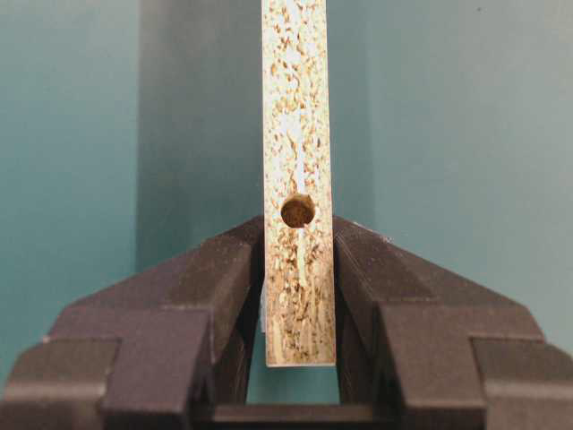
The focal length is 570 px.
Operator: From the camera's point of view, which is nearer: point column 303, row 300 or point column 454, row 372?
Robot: Point column 454, row 372.
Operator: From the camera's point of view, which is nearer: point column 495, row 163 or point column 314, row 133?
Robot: Point column 314, row 133.
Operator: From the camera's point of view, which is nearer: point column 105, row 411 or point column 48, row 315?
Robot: Point column 105, row 411.
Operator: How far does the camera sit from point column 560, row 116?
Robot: 7.3 inches.
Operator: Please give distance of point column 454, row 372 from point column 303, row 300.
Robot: 3.0 inches.
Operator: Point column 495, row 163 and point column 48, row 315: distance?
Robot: 5.9 inches.
